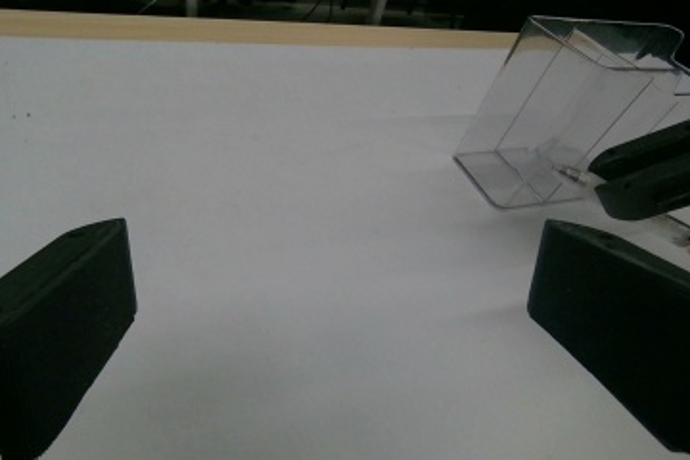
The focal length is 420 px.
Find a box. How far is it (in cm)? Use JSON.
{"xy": [570, 106], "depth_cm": 21.9}
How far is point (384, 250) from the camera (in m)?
0.234
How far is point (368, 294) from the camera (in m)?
0.212
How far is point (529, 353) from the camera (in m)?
0.205
